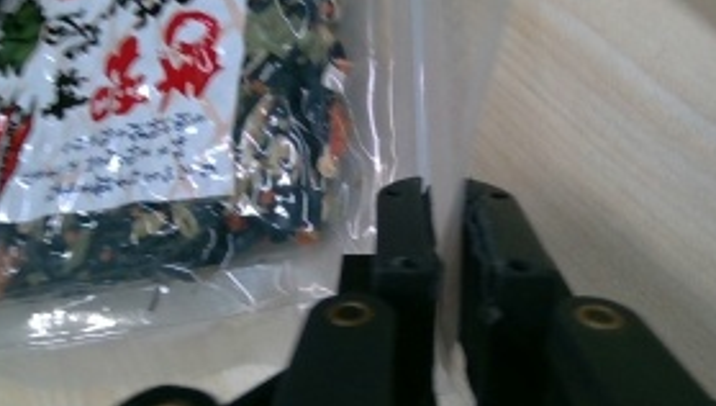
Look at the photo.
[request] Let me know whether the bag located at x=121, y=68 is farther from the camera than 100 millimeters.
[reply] yep
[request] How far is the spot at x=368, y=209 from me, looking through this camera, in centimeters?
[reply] Maybe 13 centimeters.
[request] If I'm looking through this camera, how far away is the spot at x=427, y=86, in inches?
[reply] Estimated at 6 inches.
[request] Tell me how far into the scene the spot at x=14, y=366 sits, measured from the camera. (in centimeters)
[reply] Around 18 centimeters.
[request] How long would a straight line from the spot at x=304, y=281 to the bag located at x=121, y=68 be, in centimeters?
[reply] Looks like 9 centimeters.
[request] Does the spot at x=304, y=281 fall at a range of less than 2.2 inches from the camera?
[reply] nope
